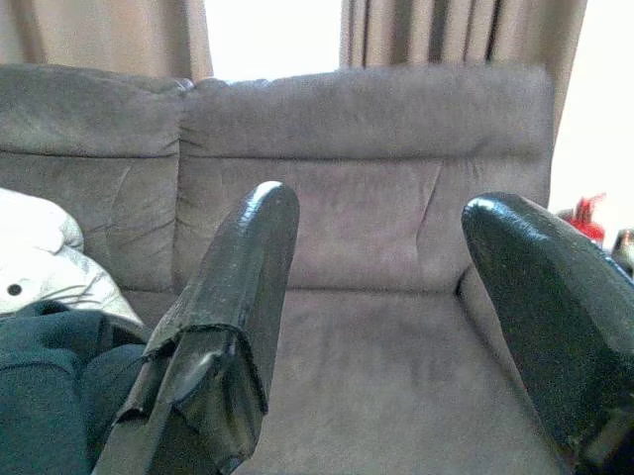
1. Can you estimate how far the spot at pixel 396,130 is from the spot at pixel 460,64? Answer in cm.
Just about 22.3 cm.
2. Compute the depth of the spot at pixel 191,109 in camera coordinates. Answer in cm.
Looks like 95.6 cm.
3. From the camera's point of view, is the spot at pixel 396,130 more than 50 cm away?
yes
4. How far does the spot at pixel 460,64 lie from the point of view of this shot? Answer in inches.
36.7 in or so.
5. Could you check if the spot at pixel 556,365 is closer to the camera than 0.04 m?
no
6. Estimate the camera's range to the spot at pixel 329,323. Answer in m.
0.784 m.
